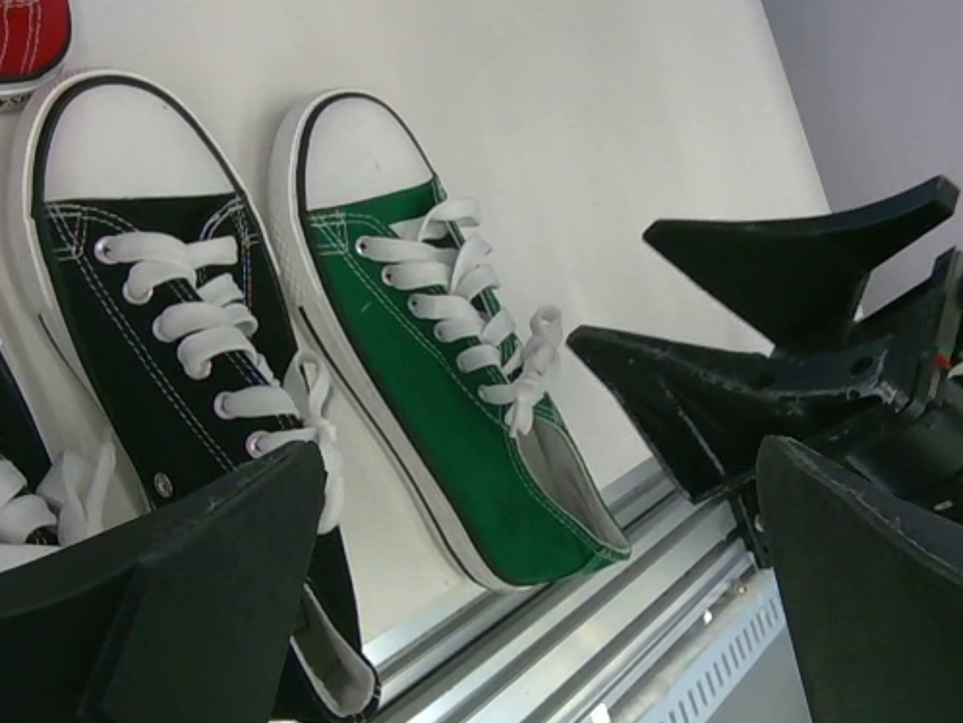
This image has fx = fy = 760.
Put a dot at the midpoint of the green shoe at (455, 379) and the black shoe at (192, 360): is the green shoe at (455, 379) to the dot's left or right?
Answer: right
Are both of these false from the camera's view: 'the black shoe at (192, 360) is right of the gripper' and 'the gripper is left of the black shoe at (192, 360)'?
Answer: yes
